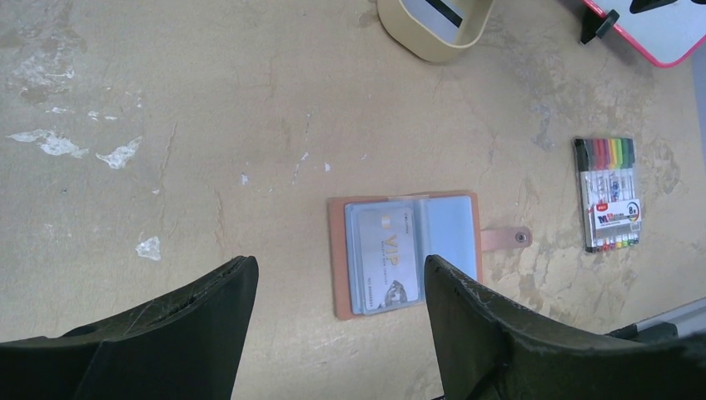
(1) At what distance from the camera does the reddish-brown leather bifold card holder @ (404, 254) appear?
1: 32.7cm
2: 57.8cm
3: 102.1cm
Solution: 1: 32.7cm
(2) Which one's further back, pixel (614, 242) or pixel (357, 266)?
1: pixel (357, 266)
2: pixel (614, 242)
Solution: 2: pixel (614, 242)
(3) Tell me how far into the scene pixel (623, 329) sits, measured from the camera.
1: 45.4cm
2: 72.7cm
Solution: 1: 45.4cm
(4) From the camera, how far is pixel (589, 266)?
1: 63.5cm
2: 21.0cm
3: 43.9cm
4: 30.4cm
Solution: 3: 43.9cm
(5) does pixel (275, 326) sit further than 12cm away from the lens
1: Yes
2: No
Solution: 1: Yes
